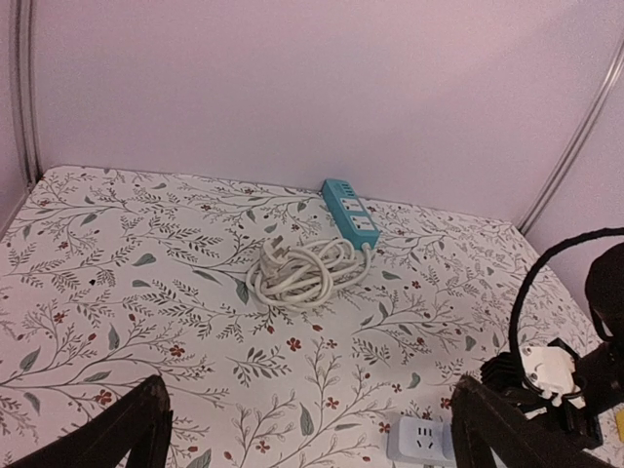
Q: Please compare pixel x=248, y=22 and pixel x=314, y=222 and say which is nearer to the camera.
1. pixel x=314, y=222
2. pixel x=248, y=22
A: 2. pixel x=248, y=22
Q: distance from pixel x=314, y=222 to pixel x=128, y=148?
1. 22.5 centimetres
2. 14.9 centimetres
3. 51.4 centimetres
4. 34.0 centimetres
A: 4. 34.0 centimetres
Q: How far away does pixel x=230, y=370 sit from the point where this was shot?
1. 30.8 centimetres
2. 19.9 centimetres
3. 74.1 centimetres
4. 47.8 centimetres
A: 1. 30.8 centimetres
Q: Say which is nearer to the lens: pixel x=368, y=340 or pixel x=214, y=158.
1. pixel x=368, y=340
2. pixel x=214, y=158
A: 1. pixel x=368, y=340
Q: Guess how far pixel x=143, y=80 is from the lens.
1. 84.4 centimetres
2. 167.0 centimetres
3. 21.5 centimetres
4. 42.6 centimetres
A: 4. 42.6 centimetres
